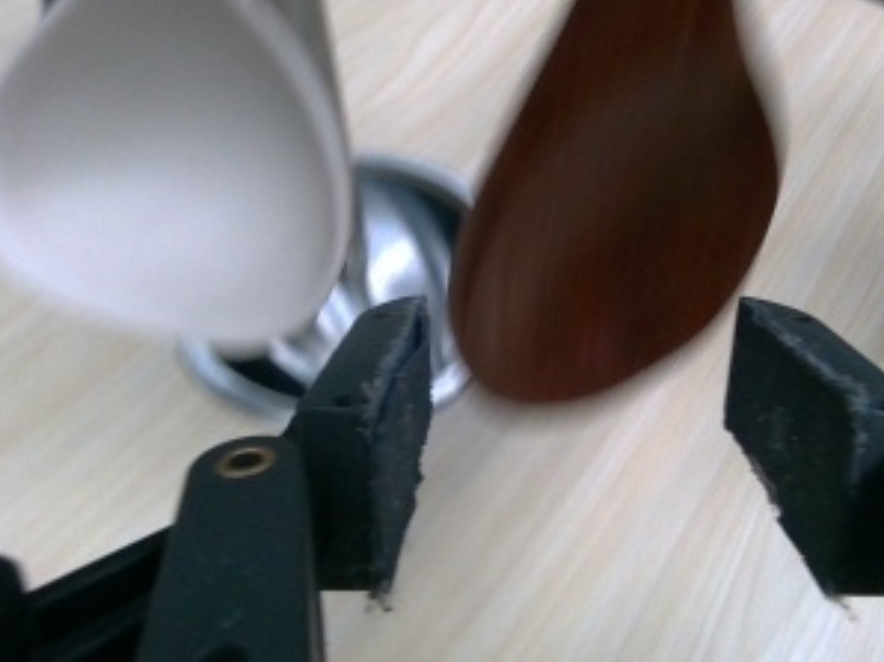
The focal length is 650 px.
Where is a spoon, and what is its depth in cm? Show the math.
Pixel: (164, 209)
Edges: (21, 57), (340, 270)
Size in pixels = √((340 − 21)² + (270 − 57)²) = 384 px
Actual size ≈ 7.8 cm
Distance = focal length × actual size / size in pixels = 650 × 7.8 / 384 = 13.2 cm
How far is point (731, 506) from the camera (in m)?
0.242
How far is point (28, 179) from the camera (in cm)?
14.0
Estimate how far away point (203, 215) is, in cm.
14.6
